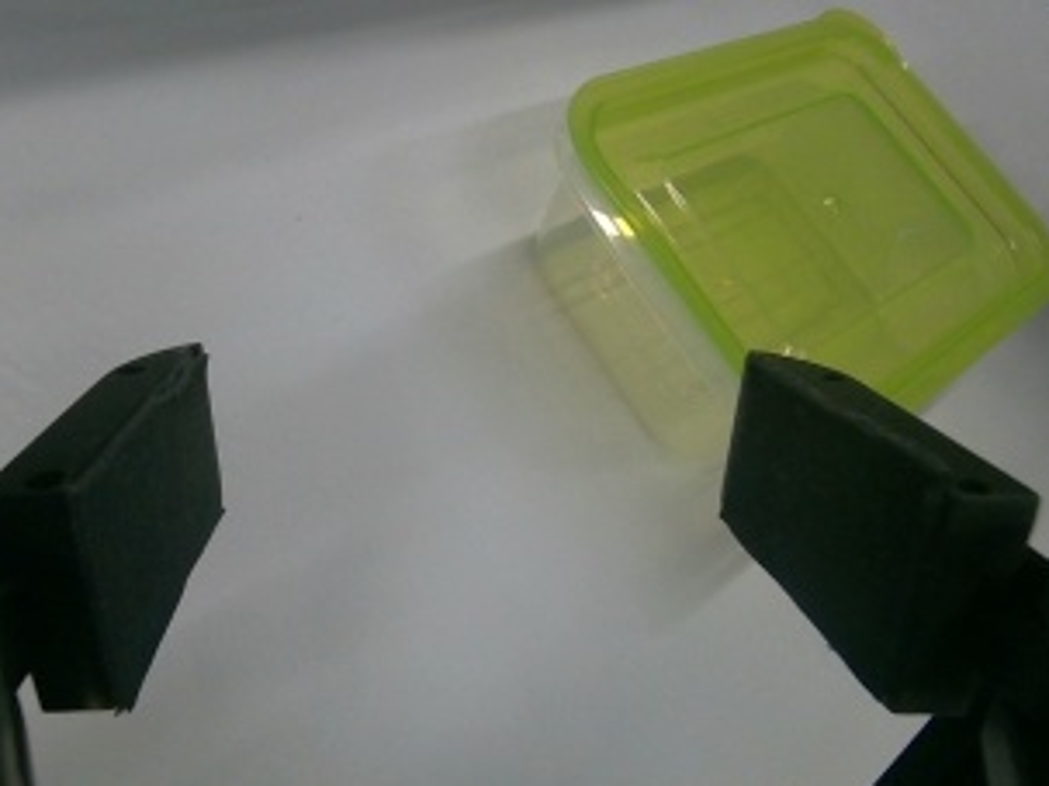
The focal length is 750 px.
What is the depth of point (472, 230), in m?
0.223
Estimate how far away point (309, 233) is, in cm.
20.3
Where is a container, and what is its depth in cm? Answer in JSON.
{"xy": [787, 216], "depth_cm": 26.5}
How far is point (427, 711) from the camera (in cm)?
16.3
